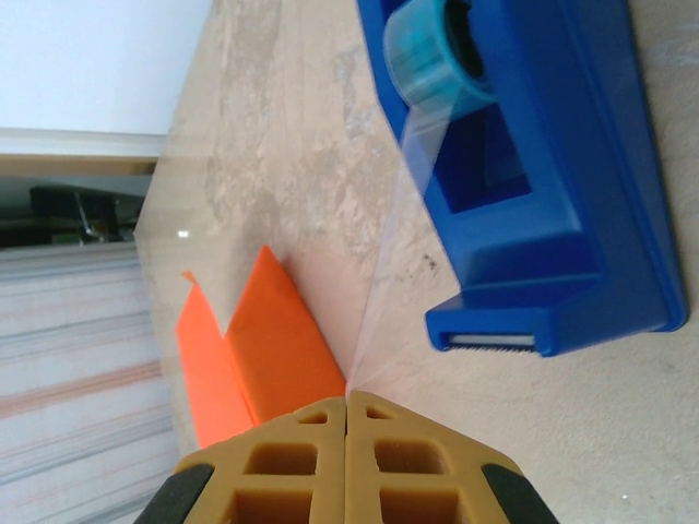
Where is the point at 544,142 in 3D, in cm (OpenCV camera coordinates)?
(5.1, -3.0, 11.1)

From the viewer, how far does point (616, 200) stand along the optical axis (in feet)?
0.391

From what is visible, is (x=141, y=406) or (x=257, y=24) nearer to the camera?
(x=257, y=24)

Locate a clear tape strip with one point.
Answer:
(382, 252)

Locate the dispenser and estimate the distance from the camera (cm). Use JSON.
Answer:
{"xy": [546, 164], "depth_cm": 11.3}

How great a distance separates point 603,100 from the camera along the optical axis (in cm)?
11.8

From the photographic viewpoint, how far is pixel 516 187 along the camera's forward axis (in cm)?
13.0

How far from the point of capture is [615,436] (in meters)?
0.160

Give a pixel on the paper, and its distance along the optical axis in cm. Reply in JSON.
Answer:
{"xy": [273, 338], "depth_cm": 29.4}

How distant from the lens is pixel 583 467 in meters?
0.171

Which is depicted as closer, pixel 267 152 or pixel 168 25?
pixel 267 152

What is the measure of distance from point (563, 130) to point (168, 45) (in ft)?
1.694

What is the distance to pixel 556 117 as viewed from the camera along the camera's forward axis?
0.360 feet

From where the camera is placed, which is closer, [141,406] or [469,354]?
[469,354]

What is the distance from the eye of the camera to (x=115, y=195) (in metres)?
3.691

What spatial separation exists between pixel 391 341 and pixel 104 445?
2.464 feet

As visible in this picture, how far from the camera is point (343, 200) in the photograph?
0.920 feet

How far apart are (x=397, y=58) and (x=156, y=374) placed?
88.2 cm

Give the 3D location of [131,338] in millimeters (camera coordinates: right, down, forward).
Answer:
(-429, 158, 852)

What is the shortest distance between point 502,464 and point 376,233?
20.0cm
